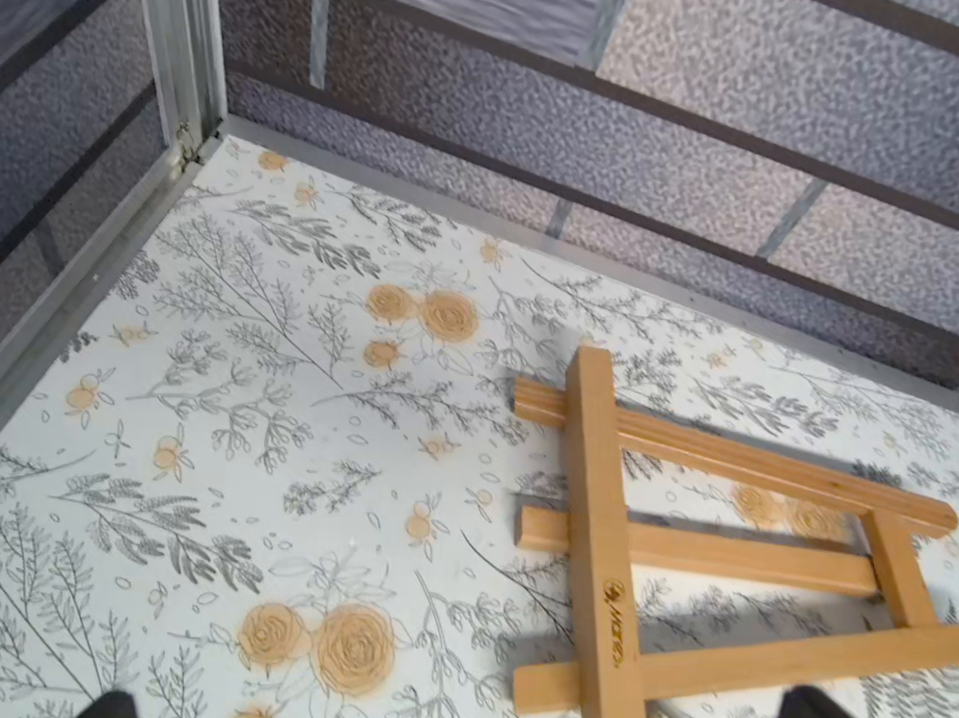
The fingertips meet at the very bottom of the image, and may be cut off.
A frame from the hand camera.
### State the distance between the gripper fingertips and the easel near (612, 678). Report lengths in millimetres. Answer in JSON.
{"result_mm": 223}

